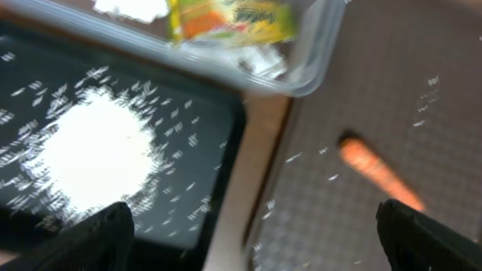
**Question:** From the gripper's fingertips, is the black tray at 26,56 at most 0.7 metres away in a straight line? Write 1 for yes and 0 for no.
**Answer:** 1

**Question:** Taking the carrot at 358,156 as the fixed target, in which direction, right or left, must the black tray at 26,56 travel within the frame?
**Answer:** right

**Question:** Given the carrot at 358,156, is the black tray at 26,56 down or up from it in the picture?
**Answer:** up

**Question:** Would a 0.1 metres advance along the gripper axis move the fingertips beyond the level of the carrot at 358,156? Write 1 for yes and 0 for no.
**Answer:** 0

